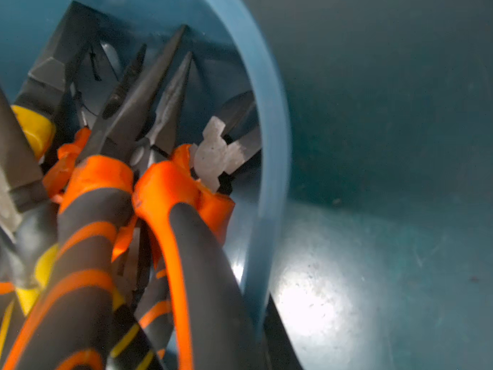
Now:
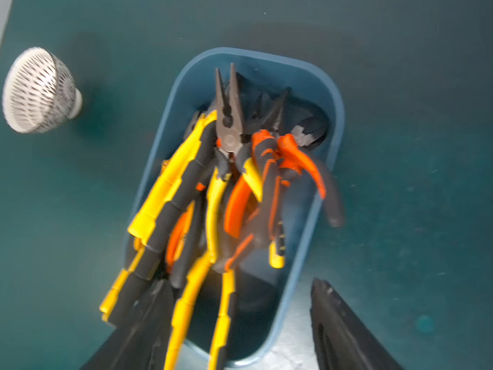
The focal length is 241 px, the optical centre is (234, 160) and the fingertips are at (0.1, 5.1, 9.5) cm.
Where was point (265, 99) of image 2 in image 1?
[150, 56]
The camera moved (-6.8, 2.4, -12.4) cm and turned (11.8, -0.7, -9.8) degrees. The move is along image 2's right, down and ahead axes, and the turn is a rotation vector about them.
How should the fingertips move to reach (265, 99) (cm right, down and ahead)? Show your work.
Same point in image 1: (150, 56)
Lens distortion: small
With the camera's turn undone = (150, 56) rotated by (-11.8, 0.7, 9.8) degrees = (172, 100)
Disparity in x = 172 − 265 = -93 px
Pixels from centre = 172 − 234 = -62 px
Depth = (focal length × move right − pixels from centre × move ahead) / disparity = (241 × (-6.8) − (-62) × (-12.4)) / (-93) = (-1638.8 − 768.8) / (-93) = -2407.6 / (-93) = 25.9 cm
Right of the camera ≈ 3.4 cm
Down from the camera ≈ -6.1 cm
From the fingertips = (right, down, depth) − fingertips = (3.4, -6.1, 25.9) − (0.1, 5.1, 9.5) = (3.3, -11.2, 16.4) cm
Is that point where the fingertips would close? no
